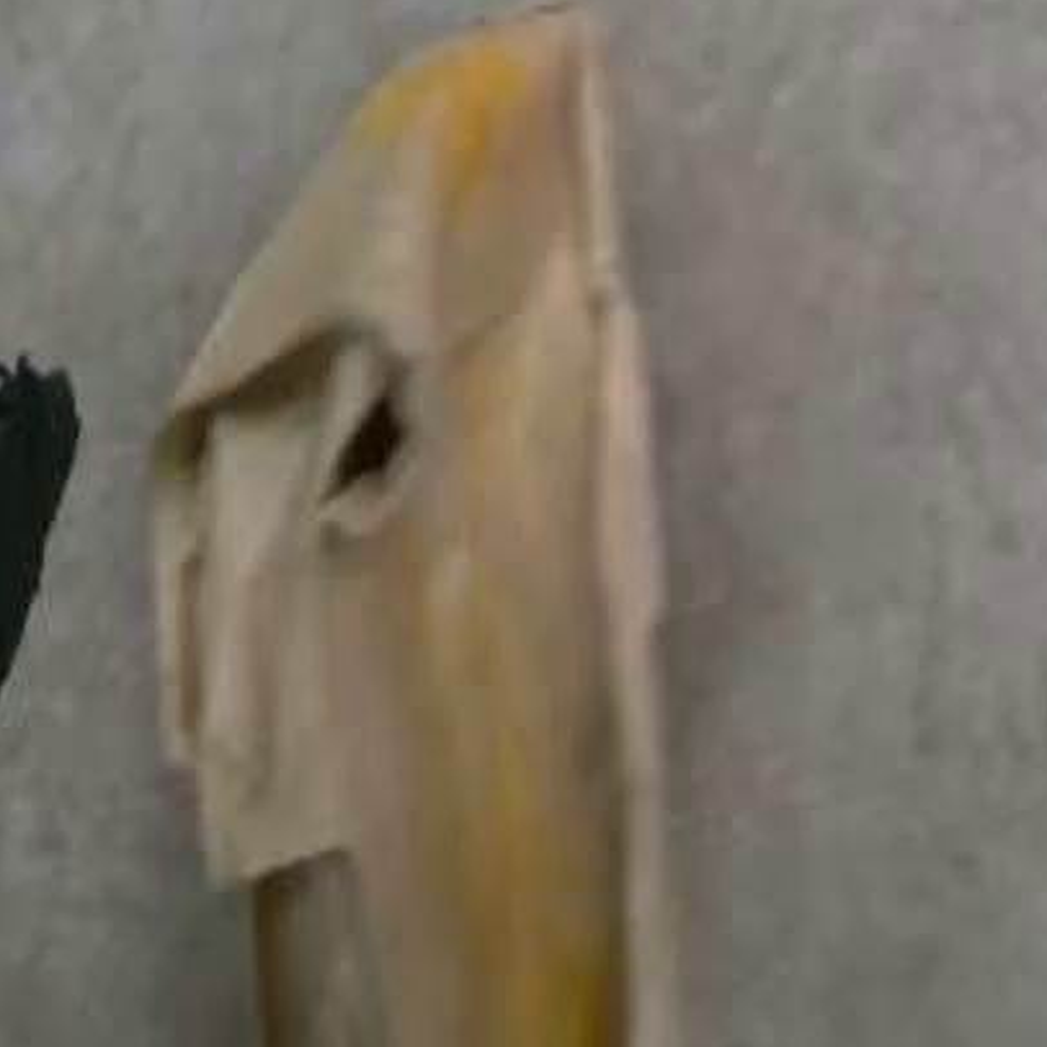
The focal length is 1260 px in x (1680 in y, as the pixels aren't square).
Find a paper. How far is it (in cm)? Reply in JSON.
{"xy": [462, 571], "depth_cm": 15.9}
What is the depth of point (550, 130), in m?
0.185
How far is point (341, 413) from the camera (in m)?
0.160
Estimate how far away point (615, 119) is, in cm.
21.6
